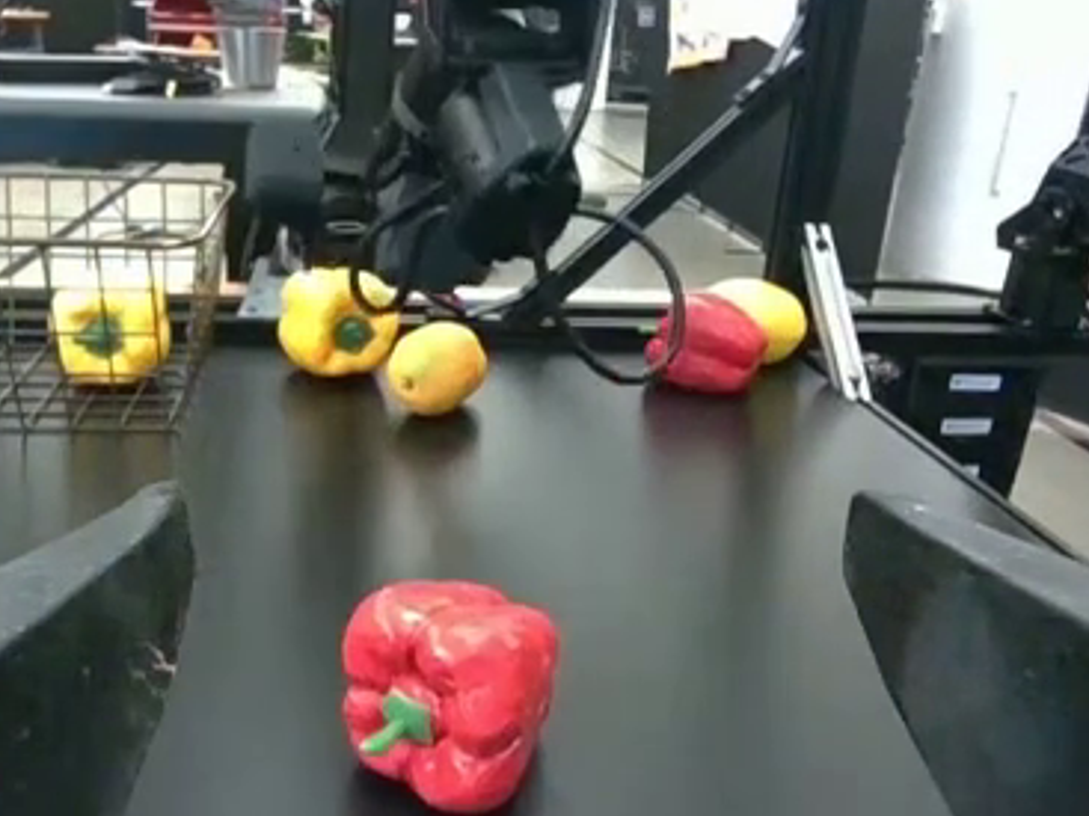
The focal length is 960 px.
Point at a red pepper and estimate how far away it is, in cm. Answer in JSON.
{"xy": [452, 648], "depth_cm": 30.5}
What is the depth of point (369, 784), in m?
0.319
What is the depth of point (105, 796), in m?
0.085
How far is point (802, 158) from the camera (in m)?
0.731
